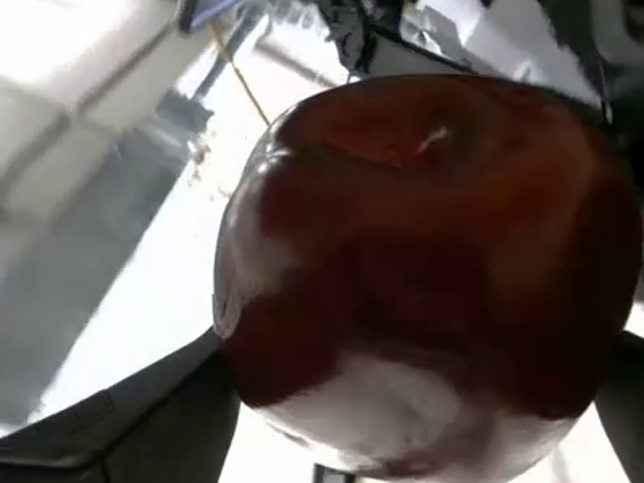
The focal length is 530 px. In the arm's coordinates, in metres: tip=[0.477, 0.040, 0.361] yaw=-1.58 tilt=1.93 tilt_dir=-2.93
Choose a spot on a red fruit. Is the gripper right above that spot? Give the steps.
Red fruit: pixel (428, 264)
Spot straight below the gripper: (598, 184)
Error right in the image ≈ -0.022 m
Error up in the image ≈ 0.015 m (as if seen from straight overhead; perspective puts the point's pixel below the landing spot)
Image right, in the arm's axes = (cos(yaw), sin(yaw)) = (cos(-1.58), sin(-1.58)) = (-0.009, -1.000)
Image up, in the arm's axes = (-sin(yaw), cos(yaw)) = (1.000, -0.009)
Move = error right × image right + error up × image up = -0.022 × (-0.009, -1.000) + 0.015 × (1.000, -0.009) = (0.015, 0.022) m
Target = tip + move = (0.477, 0.040) + (0.015, 0.022) = (0.492, 0.062) m
Distance to move = √(0.015² + 0.022²) = 0.027 m
Lined up (within 0.02 m)? 0.027 ≥ 0.02, so no
